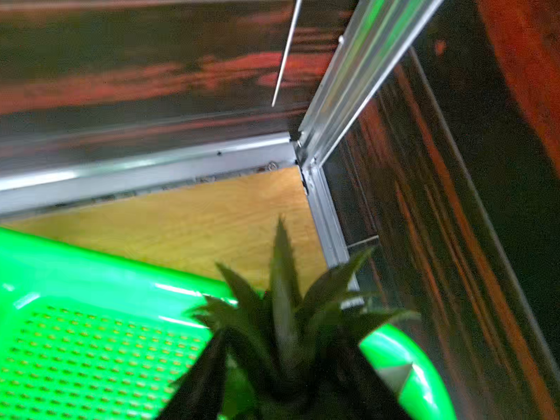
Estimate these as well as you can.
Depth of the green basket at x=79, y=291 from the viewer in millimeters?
195 mm.
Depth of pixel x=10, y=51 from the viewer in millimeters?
134 mm.
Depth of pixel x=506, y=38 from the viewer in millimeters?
120 mm.
